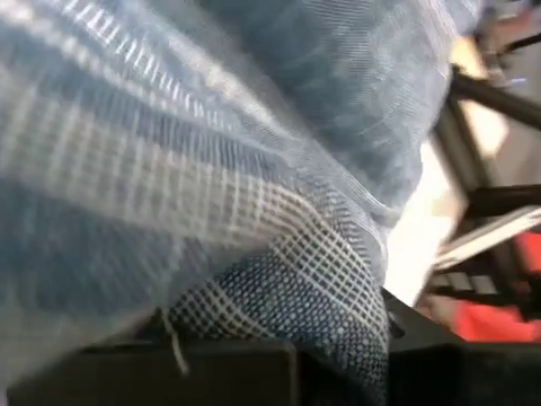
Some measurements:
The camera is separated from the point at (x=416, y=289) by 462 millimeters.
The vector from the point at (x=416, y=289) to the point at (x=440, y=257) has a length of 72 millimeters.
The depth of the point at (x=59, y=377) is 36 millimeters.
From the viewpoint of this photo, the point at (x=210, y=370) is 35 millimeters away.
